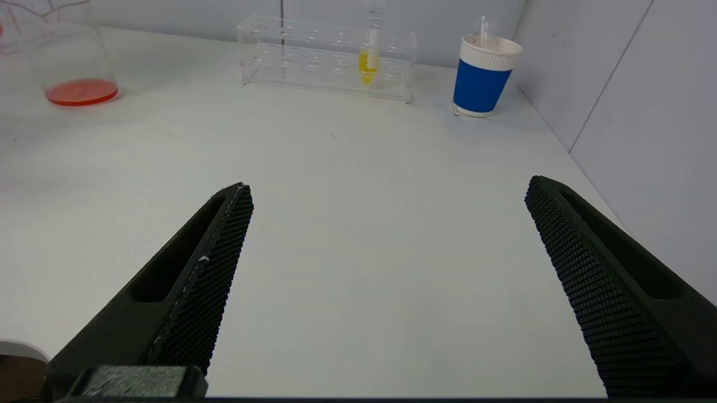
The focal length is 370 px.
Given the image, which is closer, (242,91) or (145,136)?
(145,136)

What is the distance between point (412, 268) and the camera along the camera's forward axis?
0.919ft

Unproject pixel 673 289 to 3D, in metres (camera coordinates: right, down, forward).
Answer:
(0.066, 0.018, 0.077)

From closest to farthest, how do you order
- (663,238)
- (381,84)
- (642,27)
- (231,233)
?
(231,233)
(663,238)
(642,27)
(381,84)

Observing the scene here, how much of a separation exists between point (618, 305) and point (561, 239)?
0.087ft

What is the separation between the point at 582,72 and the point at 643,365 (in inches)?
18.35

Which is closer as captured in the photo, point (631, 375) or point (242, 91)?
point (631, 375)

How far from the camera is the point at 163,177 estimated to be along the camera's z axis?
332 mm

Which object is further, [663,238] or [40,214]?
[663,238]

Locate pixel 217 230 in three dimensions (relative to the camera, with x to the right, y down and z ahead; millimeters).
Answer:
(-40, 7, 101)

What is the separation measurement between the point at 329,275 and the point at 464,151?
0.796ft

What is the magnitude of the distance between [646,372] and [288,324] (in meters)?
0.197

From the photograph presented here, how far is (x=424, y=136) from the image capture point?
1.456 ft

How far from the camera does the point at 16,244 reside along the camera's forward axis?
0.257 metres

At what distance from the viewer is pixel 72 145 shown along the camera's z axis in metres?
0.354

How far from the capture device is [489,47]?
1.570ft

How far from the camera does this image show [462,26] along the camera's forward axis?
62.8cm

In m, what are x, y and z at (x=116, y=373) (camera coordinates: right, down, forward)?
(-0.042, 0.029, 0.062)

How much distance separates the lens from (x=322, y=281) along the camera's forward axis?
0.859ft

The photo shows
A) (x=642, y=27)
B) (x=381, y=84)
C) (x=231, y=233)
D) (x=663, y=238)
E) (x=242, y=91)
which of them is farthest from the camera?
(x=381, y=84)

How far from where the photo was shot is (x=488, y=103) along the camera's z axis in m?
0.489

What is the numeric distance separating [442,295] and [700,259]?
0.199 meters

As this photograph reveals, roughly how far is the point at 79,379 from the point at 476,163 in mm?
396
